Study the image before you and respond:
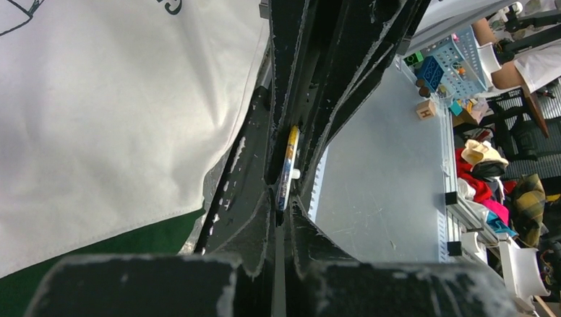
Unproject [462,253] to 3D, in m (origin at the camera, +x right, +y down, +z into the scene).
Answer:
(0.351, 0.183, 0.593)

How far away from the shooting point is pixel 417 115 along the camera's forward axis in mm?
695

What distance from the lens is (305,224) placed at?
0.327ft

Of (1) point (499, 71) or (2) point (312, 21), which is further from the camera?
(1) point (499, 71)

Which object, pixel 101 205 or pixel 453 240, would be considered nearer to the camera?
pixel 101 205

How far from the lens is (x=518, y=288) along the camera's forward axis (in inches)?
28.35

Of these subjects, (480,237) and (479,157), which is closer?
(480,237)

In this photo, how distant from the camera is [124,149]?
0.767 feet

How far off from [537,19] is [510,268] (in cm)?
86.2

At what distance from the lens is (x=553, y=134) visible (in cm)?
332.4

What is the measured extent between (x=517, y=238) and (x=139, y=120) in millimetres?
1266

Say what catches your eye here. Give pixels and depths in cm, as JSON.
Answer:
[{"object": "thin olive-gold round brooch", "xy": [288, 170], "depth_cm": 12.0}]

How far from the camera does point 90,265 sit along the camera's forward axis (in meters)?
0.034

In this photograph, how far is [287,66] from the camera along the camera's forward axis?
0.379 ft

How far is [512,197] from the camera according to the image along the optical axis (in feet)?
3.847

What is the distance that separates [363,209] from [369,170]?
7.2 centimetres

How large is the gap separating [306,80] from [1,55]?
21.8 cm

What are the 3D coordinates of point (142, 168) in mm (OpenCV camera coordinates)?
(-105, 8, 238)
